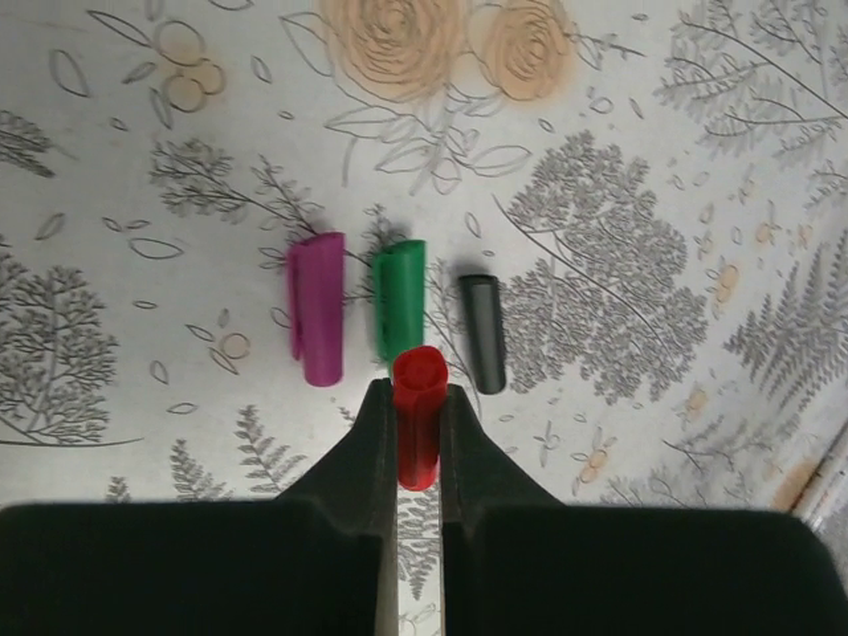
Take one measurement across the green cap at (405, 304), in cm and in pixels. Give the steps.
Physical size ≈ 1.4 cm
Opposite edges: (374, 304), (424, 304)
Size in pixels = 424 − 374 = 50 px
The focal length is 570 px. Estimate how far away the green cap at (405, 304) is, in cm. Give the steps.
Distance from the camera = focal length × physical size / size in pixels = 570 × 1.4 / 50 = 16.0 cm
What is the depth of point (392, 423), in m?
0.114
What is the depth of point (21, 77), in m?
0.110
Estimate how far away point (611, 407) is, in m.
0.235
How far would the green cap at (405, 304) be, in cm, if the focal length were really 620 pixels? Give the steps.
Distance from the camera = focal length × physical size / size in pixels = 620 × 1.4 / 50 = 17.4 cm
